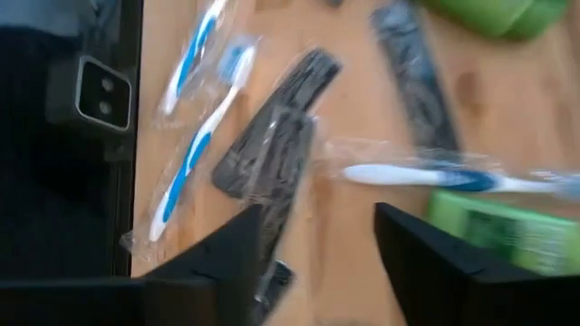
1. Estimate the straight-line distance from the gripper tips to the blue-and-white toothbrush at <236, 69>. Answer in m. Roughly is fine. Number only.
0.15
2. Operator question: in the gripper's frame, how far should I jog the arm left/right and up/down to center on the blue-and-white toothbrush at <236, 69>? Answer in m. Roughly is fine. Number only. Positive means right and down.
[-0.05, -0.04]
